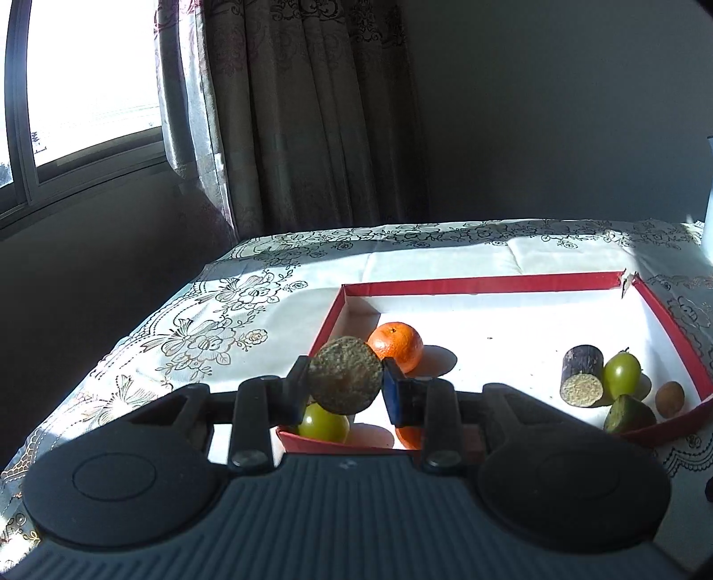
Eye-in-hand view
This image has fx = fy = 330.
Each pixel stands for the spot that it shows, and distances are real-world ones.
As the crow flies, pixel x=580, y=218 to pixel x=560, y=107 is 0.411 m.
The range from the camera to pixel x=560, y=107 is 0.865 m.
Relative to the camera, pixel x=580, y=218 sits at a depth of 0.992 m.
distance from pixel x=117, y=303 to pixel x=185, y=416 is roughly 0.719 m
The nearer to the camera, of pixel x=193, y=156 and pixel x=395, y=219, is pixel x=193, y=156.
